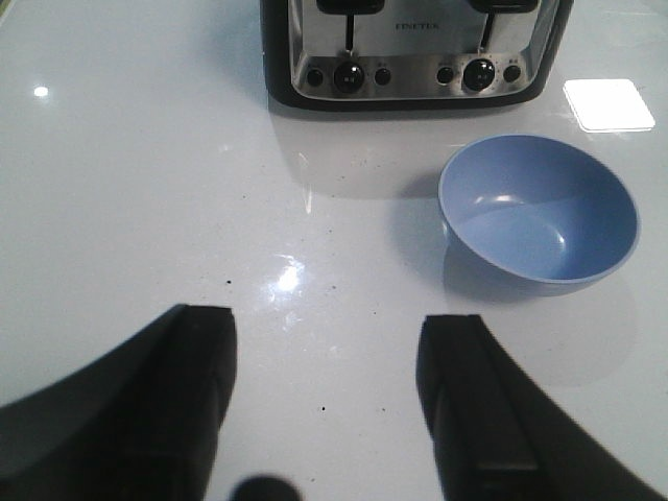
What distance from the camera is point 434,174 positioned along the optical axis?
0.449 metres

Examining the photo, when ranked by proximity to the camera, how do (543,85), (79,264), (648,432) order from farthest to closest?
1. (543,85)
2. (79,264)
3. (648,432)

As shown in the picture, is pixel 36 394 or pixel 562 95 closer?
pixel 36 394

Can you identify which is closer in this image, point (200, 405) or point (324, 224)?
point (200, 405)

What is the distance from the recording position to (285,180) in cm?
44.3

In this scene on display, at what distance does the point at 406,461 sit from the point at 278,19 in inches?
13.21

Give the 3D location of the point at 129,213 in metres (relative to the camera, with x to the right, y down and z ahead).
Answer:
(-0.167, -0.011, 0.420)

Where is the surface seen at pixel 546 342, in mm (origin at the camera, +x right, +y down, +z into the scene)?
(145, 79, 353)

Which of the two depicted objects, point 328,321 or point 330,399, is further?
point 328,321

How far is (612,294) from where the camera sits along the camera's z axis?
0.377 meters

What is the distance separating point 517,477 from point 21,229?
0.438m

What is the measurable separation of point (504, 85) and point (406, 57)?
0.094 metres

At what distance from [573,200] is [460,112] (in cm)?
14.8

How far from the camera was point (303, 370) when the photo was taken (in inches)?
13.36

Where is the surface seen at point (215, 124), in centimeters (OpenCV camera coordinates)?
(-11.3, -9.7, 48.7)

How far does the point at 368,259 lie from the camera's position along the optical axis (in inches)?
15.48

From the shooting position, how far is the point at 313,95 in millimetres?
463

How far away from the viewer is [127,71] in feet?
1.758

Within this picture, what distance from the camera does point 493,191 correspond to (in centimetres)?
41.8

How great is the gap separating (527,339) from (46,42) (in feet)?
1.871

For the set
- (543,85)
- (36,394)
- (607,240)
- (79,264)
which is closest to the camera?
(36,394)

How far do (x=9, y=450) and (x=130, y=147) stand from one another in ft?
1.437

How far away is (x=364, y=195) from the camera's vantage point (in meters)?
0.433
